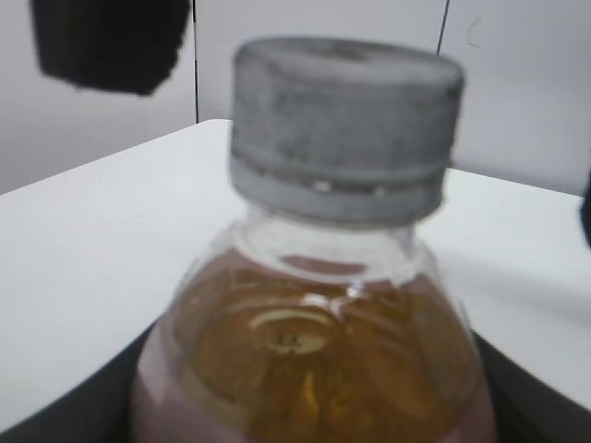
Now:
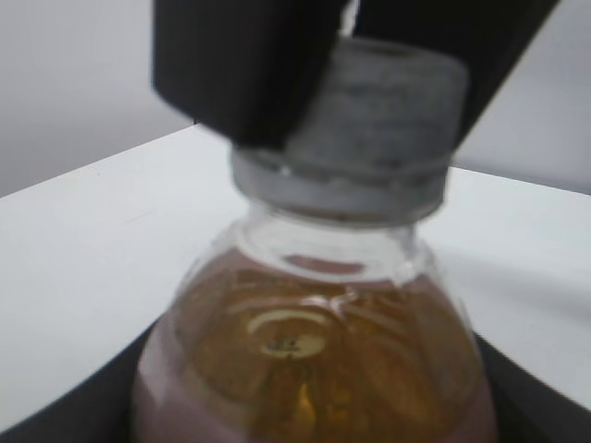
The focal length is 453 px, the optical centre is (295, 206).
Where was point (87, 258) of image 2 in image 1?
[87, 259]
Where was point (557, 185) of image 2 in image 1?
[552, 186]
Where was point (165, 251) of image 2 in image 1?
[166, 251]
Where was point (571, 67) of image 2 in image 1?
[566, 70]
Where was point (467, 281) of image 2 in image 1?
[466, 281]
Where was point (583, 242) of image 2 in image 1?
[578, 242]
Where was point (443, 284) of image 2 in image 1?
[442, 284]
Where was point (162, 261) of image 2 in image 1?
[163, 261]
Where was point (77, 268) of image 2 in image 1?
[77, 268]
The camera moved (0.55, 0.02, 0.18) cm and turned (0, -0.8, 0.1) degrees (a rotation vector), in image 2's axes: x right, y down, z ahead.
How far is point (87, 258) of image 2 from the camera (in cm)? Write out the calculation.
Match in image 1: (87, 259)
Lens distortion: small
Without the rotation = (87, 259) rotated by (0, 0.8, -0.1) degrees = (95, 259)
Disparity in x = 95 - 87 = 8 px, too small to triangulate
Depth by eye ~ 35.8 cm
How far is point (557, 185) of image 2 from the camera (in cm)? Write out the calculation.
Match in image 1: (552, 186)
Lens distortion: small
Without the rotation = (552, 186) rotated by (0, 0.8, -0.1) degrees = (560, 185)
Disparity in x = 560 - 557 = 3 px, too small to triangulate
Depth by eye ~ 56.6 cm
